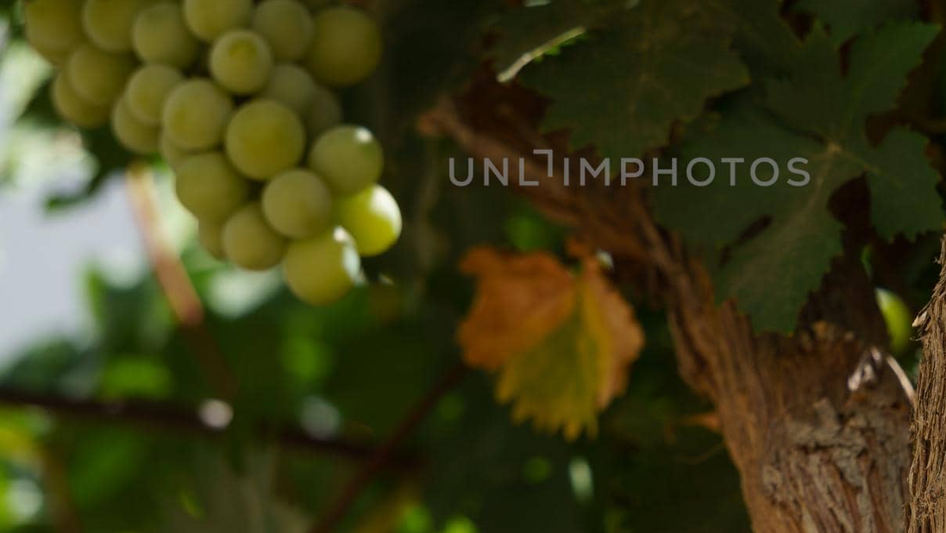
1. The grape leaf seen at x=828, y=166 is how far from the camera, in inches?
21.4 inches.
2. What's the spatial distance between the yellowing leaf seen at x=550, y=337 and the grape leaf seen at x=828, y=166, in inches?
6.6 inches.
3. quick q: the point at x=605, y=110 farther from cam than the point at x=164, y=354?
No.
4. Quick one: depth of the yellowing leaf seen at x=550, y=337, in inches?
26.6 inches.
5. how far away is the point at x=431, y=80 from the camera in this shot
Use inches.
24.3 inches.
